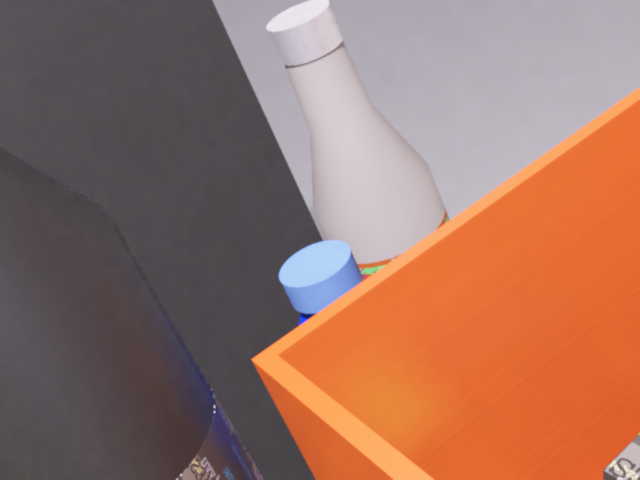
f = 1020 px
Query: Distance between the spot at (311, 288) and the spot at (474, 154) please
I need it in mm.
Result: 2268 millimeters.
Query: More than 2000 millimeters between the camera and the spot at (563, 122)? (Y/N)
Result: Y.
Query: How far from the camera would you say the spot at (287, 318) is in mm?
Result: 795 millimeters.
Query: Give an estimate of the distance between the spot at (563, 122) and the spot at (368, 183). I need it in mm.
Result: 2196 millimeters.
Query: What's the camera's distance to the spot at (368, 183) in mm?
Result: 468 millimeters.
